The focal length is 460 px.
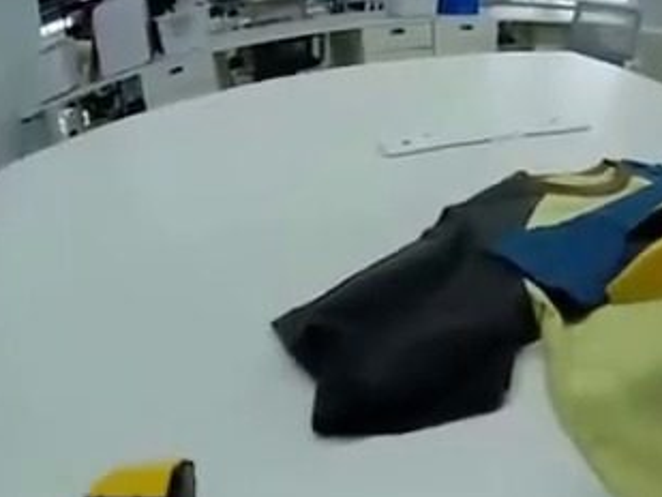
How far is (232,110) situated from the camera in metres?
0.824

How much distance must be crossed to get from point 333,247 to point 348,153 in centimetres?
20.8

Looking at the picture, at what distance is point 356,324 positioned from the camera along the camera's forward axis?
26.1cm

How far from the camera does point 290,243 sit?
0.380 m

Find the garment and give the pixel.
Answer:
[648, 309]

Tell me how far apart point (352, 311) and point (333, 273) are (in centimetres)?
6.9

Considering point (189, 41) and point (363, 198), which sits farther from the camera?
point (189, 41)

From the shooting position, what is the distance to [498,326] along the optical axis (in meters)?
0.239

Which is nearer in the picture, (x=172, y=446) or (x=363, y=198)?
(x=172, y=446)

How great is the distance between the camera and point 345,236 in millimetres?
375

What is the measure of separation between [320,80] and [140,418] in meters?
0.835

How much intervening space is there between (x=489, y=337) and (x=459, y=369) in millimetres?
27

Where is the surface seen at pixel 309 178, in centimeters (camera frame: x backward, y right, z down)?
(-48.6, -2.5, -7.4)

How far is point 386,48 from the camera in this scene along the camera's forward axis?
7.353ft

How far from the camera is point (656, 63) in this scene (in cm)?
284.8

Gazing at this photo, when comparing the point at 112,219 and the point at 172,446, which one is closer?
the point at 172,446

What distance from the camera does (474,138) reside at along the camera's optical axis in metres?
0.530

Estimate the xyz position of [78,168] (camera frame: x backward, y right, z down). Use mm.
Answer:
(-722, -468, -146)
